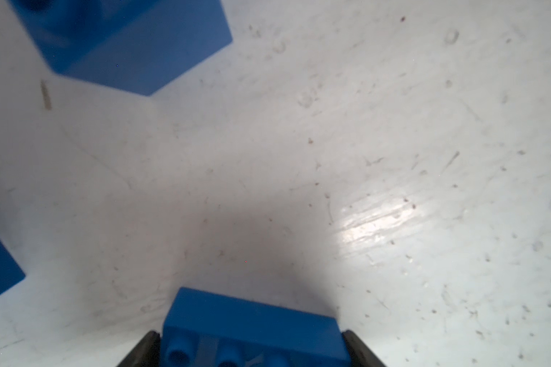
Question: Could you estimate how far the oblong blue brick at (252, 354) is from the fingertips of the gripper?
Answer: 1.5 centimeters.

